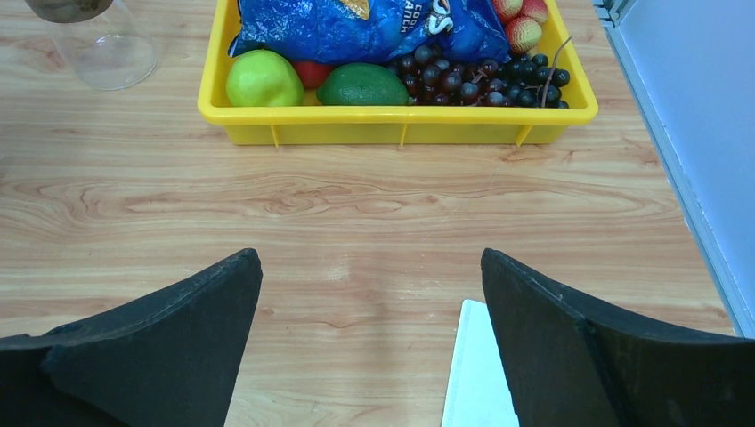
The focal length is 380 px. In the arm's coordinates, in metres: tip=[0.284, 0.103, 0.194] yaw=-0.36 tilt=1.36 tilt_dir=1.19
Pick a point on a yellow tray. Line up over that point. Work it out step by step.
Yellow tray: pixel (396, 116)
Spot straight below the gripper: (353, 338)
Gap right in the picture ≈ 0.033 m
Gap up in the picture ≈ 0.181 m
Picture right, in the arm's axes = (cos(yaw), sin(yaw)) = (cos(-0.36), sin(-0.36)) = (0.936, -0.352)
Picture up, in the arm's axes = (-sin(yaw), cos(yaw)) = (0.352, 0.936)
Move = gap right × picture right + gap up × picture up = 0.033 × (0.936, -0.352) + 0.181 × (0.352, 0.936) = (0.095, 0.158) m
Target = tip + move = (0.284, 0.103) + (0.095, 0.158) = (0.379, 0.261) m
Length of the move = √(0.095² + 0.158²) = 0.184 m
Lined up already (within 0.02 m)? 0.184 ≥ 0.02, so no
